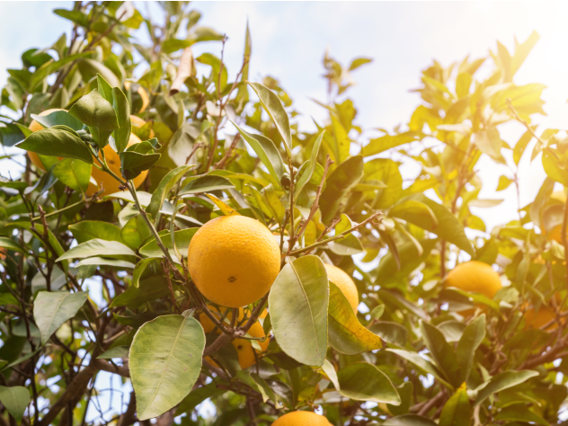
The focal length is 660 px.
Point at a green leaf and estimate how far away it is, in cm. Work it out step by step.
Location: (165, 362)
Edge pixels: (146, 419), (187, 311)
Size in pixels = √((187 − 146)² + (419 − 311)²) = 116 px
True size ≈ 8.9 cm
Distance from the camera = focal length × true size ÷ size in pixels = 660 × 8.9 ÷ 116 = 50.6 cm
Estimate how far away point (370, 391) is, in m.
0.691
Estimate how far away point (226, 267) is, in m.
0.525
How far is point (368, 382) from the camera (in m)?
0.697
